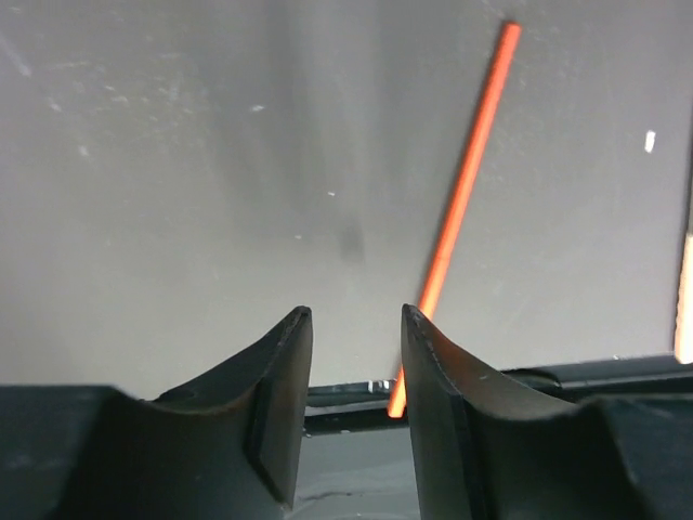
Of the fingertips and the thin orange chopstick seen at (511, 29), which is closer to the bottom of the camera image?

the fingertips

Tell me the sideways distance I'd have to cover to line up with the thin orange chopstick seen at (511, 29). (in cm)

4.8 centimeters right

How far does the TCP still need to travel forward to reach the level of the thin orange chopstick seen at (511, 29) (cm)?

5.8 centimeters

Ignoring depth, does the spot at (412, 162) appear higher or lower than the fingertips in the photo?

higher

